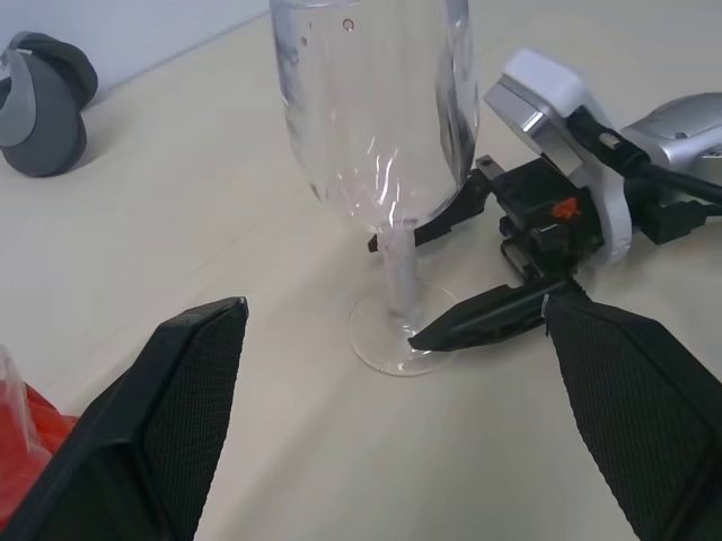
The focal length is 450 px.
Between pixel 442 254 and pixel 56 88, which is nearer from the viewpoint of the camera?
pixel 442 254

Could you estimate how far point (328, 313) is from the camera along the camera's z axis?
25.7cm

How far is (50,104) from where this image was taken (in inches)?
15.12

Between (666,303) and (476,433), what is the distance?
11.9 cm

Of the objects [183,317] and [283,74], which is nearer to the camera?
[183,317]

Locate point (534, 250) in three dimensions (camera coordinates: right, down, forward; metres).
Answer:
(0.089, -0.011, 0.228)

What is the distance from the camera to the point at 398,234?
189mm

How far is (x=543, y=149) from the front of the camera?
19.7 cm

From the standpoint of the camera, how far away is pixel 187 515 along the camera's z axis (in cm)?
6.9

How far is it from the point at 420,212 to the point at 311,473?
0.126m

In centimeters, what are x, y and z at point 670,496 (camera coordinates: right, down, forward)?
(4.5, 3.2, 6.3)

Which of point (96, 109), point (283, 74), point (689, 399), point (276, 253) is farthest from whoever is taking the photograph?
point (96, 109)

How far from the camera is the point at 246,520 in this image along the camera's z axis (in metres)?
0.189

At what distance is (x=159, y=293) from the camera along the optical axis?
287mm

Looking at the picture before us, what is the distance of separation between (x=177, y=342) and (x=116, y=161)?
1.321 feet

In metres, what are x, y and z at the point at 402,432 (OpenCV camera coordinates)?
(0.019, 0.074, 0.206)

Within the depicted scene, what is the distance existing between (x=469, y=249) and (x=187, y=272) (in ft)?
0.604

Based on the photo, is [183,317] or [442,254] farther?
[442,254]

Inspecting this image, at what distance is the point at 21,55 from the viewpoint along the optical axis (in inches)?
14.67

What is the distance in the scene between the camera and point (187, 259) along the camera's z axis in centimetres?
30.5

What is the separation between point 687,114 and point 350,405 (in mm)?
227

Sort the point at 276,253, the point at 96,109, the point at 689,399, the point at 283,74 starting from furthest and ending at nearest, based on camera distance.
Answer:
the point at 96,109, the point at 276,253, the point at 283,74, the point at 689,399

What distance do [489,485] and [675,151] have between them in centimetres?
18.2
